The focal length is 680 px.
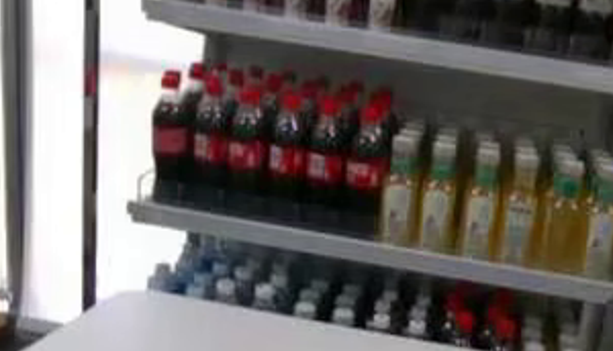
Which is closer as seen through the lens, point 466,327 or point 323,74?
point 466,327

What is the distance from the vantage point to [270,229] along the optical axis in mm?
1226

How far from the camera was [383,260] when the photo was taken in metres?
1.181

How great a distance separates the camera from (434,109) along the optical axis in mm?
1478

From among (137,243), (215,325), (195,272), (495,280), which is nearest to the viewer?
(215,325)

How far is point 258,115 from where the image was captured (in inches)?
48.65

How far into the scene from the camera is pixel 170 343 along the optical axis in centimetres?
61.6

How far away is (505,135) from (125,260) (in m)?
1.136

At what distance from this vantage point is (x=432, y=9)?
3.814 feet

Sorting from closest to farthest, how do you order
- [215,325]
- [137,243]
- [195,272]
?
[215,325]
[195,272]
[137,243]

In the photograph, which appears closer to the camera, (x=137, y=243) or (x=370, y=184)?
(x=370, y=184)

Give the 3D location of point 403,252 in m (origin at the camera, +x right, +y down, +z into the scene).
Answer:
(0.171, 0.134, 1.169)

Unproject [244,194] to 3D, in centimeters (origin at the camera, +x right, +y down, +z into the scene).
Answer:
(-10.7, 3.8, 126.5)

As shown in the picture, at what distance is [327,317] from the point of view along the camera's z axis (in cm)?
129.0

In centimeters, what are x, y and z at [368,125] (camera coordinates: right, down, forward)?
(11.2, -8.6, 118.8)

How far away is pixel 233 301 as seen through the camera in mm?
1278

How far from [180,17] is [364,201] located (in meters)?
0.443

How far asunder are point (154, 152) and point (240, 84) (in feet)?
0.675

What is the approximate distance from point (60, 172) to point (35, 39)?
1.185 feet

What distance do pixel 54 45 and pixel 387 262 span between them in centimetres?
125.6

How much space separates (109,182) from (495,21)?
3.919ft

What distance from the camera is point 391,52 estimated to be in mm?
1147
